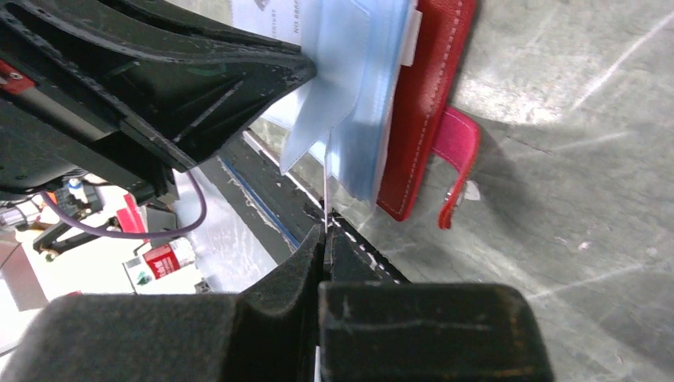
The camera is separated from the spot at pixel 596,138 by 10.0 cm.
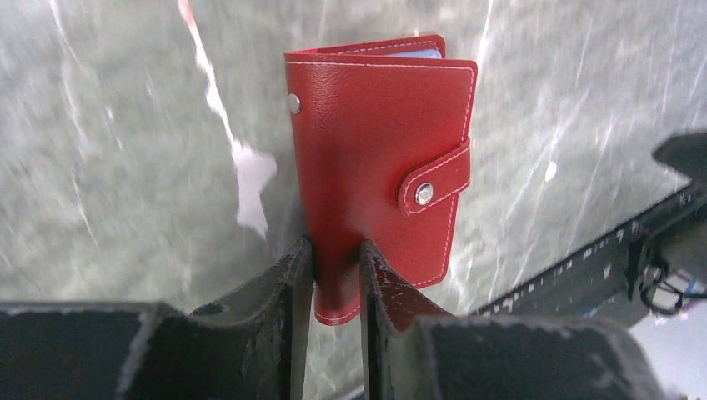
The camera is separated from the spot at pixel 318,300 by 15.2 cm.
